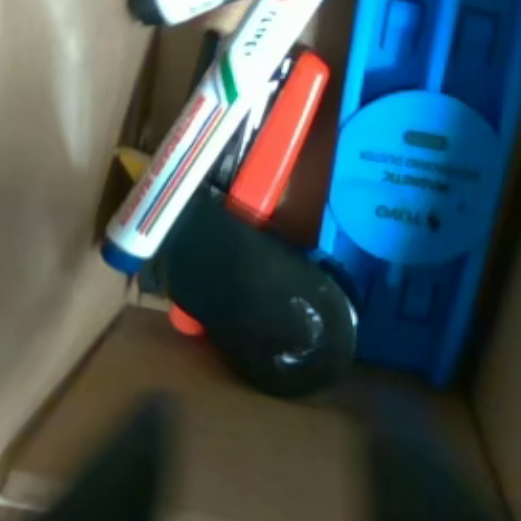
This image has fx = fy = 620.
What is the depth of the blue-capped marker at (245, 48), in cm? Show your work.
Actual span ≈ 1.4 cm
Edges: (230, 38), (275, 68)
Span in pixels = √((275 - 230)² + (68 - 38)²) = 54 px
Depth = focal length · actual span / span in pixels = 620 · 1.4 / 54 = 16.1 cm
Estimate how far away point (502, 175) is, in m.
0.185
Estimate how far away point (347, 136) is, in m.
0.187
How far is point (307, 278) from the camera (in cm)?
18.5
